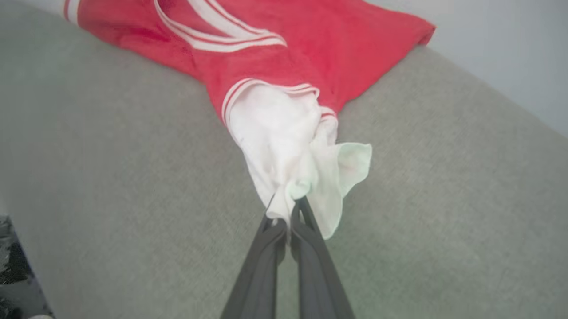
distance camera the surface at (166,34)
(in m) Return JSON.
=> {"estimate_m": 0.237}
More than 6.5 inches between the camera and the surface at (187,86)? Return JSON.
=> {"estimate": true}
